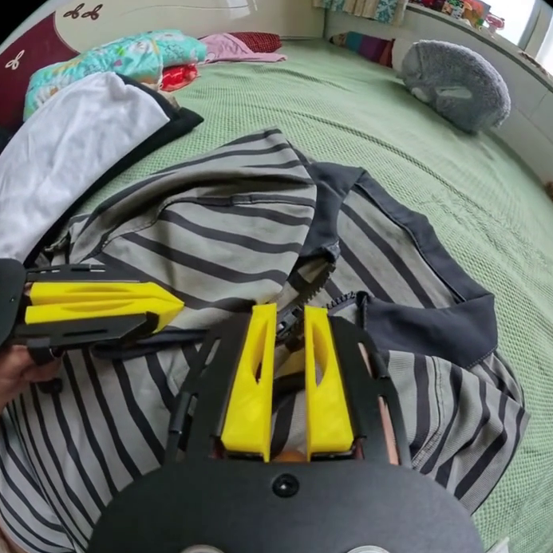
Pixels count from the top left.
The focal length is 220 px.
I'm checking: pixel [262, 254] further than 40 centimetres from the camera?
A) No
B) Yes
A)
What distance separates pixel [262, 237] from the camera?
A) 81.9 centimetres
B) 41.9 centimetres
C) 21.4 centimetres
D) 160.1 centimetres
C)
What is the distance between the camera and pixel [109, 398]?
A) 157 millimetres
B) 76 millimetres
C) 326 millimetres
A)
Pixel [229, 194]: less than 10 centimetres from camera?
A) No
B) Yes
A)
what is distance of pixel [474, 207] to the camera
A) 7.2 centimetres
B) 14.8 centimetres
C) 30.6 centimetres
C)
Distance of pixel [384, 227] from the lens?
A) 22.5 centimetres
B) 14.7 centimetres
A)
